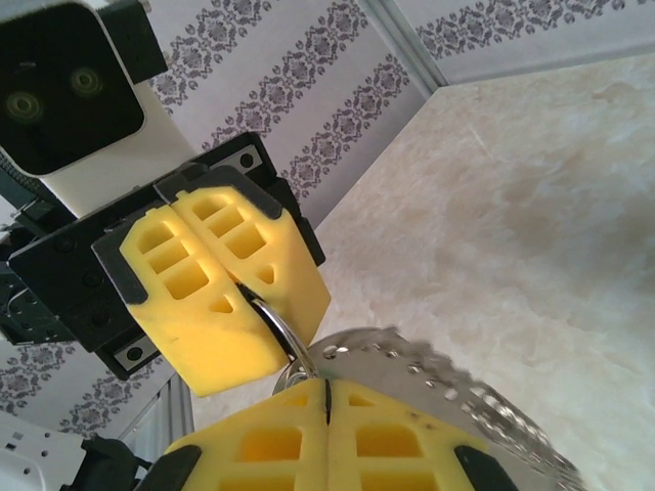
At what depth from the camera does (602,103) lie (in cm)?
42.7

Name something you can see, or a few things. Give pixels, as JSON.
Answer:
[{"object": "keyring", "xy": [291, 341]}]

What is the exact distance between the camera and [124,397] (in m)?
0.73

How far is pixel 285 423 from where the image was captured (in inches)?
2.81

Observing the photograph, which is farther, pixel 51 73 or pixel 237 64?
pixel 237 64

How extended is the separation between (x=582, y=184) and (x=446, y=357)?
0.685 feet

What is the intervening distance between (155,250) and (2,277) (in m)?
0.17

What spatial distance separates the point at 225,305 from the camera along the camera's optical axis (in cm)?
10.1

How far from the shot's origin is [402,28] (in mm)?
728

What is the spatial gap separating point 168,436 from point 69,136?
0.62 m

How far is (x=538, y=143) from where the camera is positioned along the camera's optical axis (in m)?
0.46

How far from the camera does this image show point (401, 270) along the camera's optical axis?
0.49 m

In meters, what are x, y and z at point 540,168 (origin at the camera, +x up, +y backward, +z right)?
(0.088, -0.431, 0.230)

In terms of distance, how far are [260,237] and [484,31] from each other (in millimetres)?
652

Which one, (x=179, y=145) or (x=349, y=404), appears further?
(x=179, y=145)

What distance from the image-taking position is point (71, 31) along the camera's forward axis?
112 millimetres

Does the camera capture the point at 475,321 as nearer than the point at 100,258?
No

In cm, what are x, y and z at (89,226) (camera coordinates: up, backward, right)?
(0.8, -13.6, -8.1)
